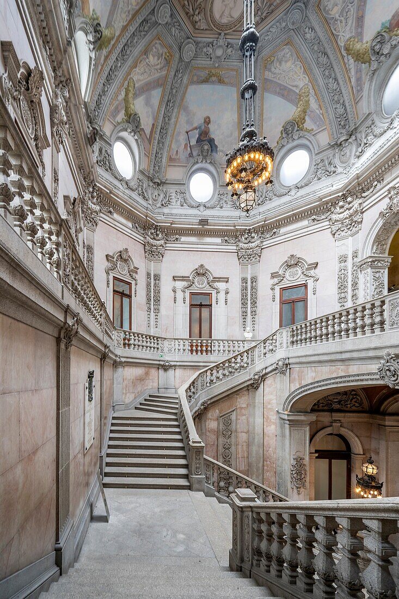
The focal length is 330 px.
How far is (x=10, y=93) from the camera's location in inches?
213

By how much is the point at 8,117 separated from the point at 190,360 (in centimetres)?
1252

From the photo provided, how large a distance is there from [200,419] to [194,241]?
347 inches

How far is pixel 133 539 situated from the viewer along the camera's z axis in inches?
221

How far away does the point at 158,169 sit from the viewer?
1695 centimetres

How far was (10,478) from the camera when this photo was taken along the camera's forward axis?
2.71 metres

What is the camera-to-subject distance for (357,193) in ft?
42.1

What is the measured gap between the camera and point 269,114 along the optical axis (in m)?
16.1

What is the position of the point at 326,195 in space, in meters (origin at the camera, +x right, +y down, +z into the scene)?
(5.29, -4.35, 13.87)

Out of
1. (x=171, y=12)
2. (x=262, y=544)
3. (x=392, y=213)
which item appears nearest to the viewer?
(x=262, y=544)

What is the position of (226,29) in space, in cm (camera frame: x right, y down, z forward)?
(117, -1182, 1453)

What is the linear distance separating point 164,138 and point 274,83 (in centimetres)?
577

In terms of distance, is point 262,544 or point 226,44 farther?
point 226,44

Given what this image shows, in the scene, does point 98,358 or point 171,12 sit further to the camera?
point 171,12

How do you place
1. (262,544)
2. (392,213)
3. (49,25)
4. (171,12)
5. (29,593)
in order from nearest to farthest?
(29,593), (262,544), (49,25), (392,213), (171,12)

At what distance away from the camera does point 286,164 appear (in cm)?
1620

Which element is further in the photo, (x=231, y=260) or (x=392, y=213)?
(x=231, y=260)

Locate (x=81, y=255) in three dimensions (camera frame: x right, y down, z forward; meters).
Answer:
(-4.22, -1.59, 11.91)

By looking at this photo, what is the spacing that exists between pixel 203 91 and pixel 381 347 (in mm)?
14876

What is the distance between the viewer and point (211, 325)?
1641cm

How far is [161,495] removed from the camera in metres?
7.54

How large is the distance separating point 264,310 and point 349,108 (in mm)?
9265

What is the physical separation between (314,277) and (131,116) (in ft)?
35.6
